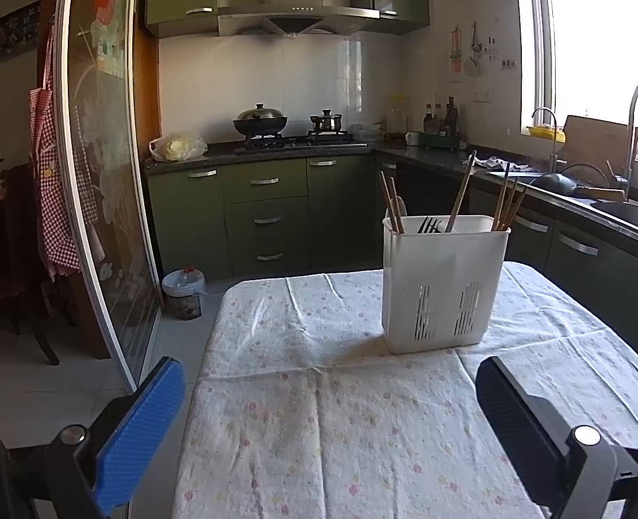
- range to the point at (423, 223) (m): 0.41
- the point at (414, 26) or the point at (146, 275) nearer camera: point at (146, 275)
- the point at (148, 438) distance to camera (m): 0.08
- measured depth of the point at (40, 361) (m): 1.37
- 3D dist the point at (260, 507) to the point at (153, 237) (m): 1.88
